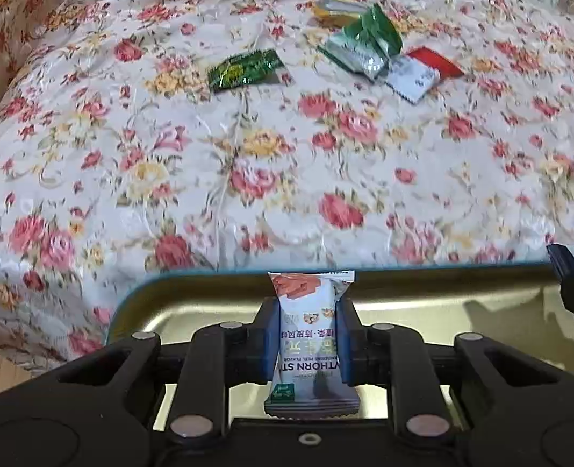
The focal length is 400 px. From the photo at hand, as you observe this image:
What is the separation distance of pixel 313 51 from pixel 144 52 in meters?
0.15

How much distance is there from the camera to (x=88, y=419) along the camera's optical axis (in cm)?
5.9

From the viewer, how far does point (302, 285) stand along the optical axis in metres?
0.15

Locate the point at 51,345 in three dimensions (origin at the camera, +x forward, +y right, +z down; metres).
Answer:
(0.249, -0.172, 0.083)

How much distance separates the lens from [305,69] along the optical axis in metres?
0.30

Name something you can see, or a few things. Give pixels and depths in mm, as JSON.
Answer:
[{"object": "green-white packet", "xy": [364, 43], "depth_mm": 278}, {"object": "red-white packet", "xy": [421, 70], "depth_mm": 286}, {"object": "green candy", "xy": [244, 69], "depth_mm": 274}]

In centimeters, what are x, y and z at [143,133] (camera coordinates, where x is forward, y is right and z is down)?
(26.2, -10.1, -6.8)

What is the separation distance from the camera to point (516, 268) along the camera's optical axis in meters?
0.21

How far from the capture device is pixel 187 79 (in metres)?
0.29

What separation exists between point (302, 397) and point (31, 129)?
277 mm

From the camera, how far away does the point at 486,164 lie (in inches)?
10.16

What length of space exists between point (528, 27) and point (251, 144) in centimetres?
36.9

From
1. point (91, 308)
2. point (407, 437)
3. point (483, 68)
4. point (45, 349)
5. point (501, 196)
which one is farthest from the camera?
point (483, 68)

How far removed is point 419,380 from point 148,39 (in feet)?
1.11

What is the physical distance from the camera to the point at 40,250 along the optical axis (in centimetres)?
21.9

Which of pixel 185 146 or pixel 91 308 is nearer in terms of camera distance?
pixel 91 308

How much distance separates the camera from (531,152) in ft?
0.87

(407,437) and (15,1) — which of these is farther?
(15,1)
